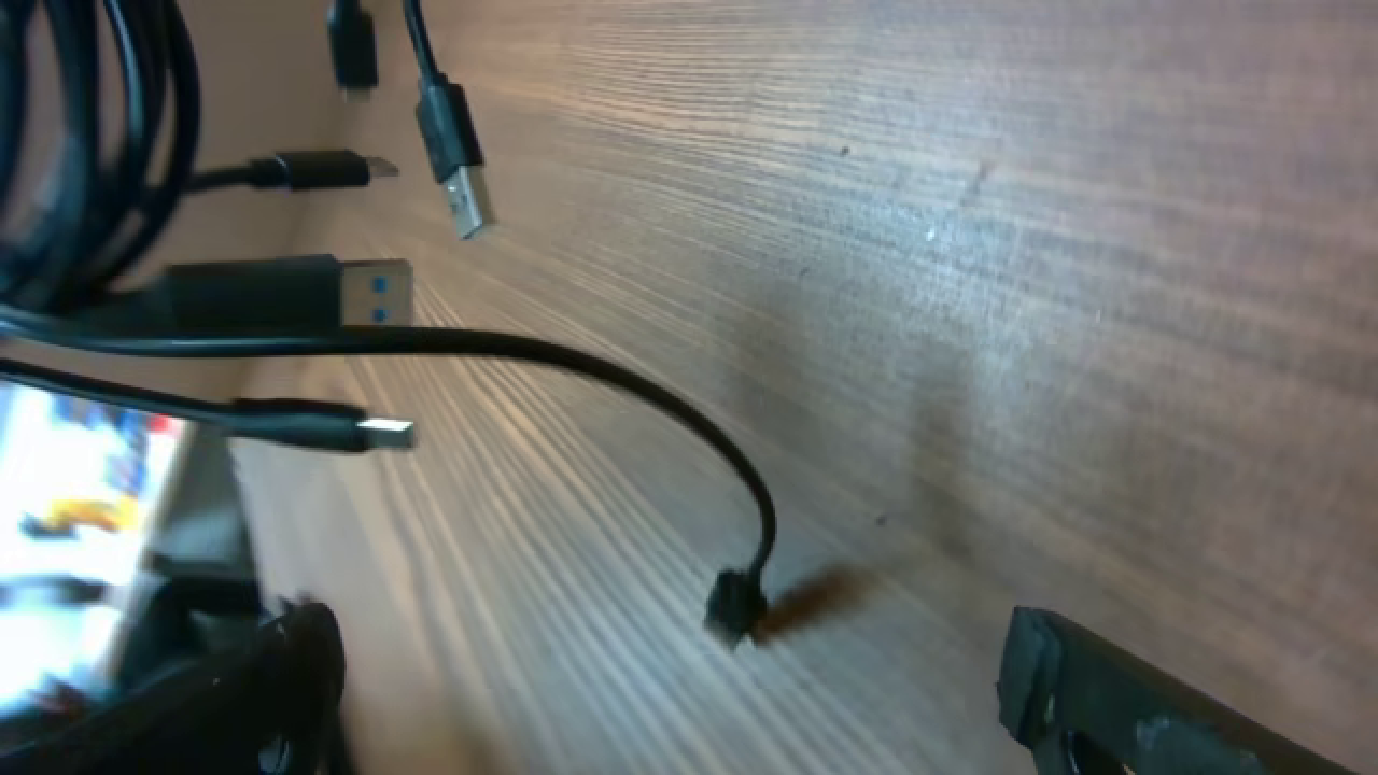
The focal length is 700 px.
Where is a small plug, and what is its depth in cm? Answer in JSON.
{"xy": [739, 603], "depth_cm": 19.7}
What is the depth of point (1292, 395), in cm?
12.7
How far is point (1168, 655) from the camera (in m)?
0.13
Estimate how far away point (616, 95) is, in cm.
32.3
